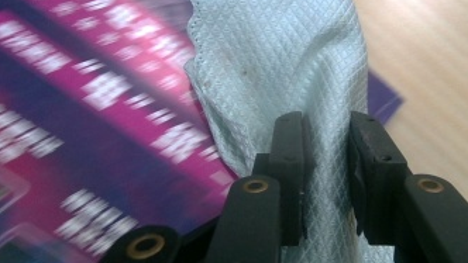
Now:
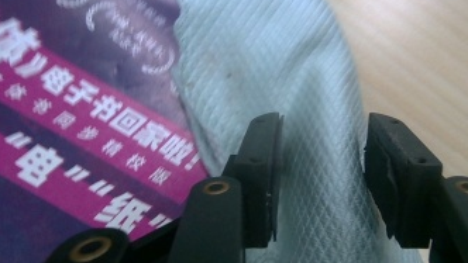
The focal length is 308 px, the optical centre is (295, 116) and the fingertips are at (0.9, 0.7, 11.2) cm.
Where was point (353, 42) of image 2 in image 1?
[395, 12]
